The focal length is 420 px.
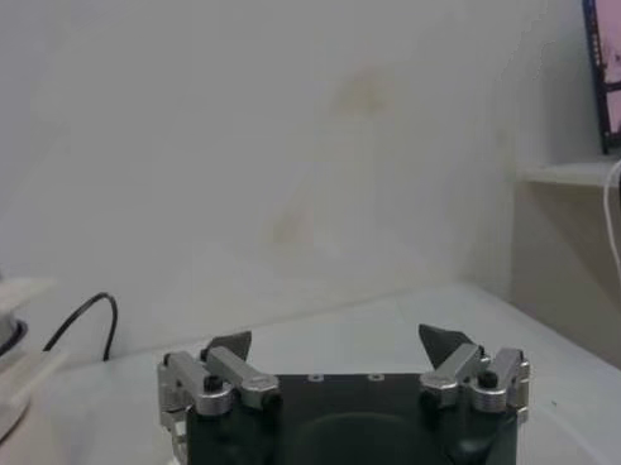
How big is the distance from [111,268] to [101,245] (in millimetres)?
37

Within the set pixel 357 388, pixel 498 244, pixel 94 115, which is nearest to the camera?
pixel 357 388

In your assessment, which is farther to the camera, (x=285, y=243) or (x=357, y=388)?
(x=285, y=243)

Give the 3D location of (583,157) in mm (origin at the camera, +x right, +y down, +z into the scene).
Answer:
(431, -119, 648)

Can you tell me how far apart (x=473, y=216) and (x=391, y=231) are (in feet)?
0.438

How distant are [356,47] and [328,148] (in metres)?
0.148

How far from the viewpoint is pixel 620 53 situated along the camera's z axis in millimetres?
560

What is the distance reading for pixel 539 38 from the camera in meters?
0.619

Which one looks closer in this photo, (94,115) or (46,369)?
(46,369)

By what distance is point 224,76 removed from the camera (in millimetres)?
593

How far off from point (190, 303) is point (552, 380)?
0.487 metres

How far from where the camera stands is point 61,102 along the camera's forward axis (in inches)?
23.04

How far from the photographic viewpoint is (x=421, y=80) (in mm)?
613

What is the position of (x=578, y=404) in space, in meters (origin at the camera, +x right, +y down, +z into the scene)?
(0.221, 0.142, 0.335)

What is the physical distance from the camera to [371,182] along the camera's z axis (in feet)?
2.068

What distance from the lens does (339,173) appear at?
0.625m

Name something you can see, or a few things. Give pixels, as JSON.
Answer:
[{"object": "black cord", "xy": [114, 308]}]

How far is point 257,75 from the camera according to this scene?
1.955 feet
